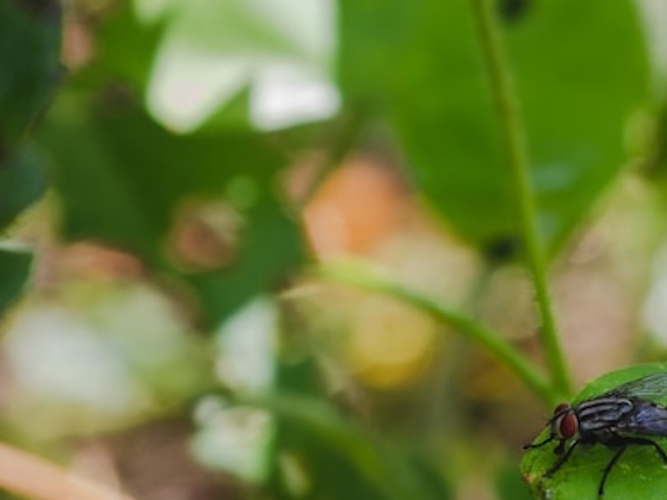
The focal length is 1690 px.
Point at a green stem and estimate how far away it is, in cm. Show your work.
Pixel: (444, 317)
Opposite edges: (324, 264), (555, 393)
Apparent size = √((555 − 324)² + (393 − 264)²) = 265 px
Actual size ≈ 2.0 cm
Depth = focal length × actual size / apparent size = 1690 × 2.0 / 265 = 12.8 cm
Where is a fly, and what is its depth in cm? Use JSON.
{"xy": [621, 422], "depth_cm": 11.1}
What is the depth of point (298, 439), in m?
0.152
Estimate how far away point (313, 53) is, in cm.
15.1
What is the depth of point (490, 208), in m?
0.155
